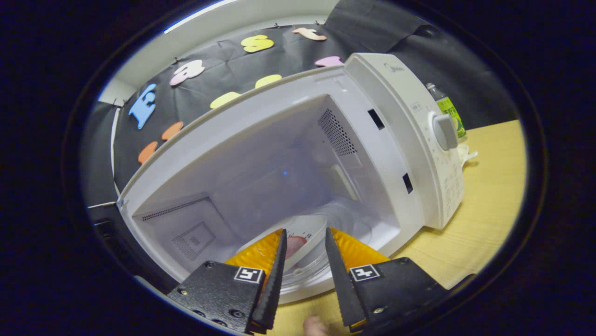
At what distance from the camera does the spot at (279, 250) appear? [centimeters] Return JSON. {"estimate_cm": 10.1}
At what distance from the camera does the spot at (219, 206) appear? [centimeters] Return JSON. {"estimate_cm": 32.8}
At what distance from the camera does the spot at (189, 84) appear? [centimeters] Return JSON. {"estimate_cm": 45.7}
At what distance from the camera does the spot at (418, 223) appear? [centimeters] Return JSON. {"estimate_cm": 13.1}
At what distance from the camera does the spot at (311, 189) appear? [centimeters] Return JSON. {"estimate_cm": 36.7}
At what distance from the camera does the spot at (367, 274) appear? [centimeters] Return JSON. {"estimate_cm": 5.5}
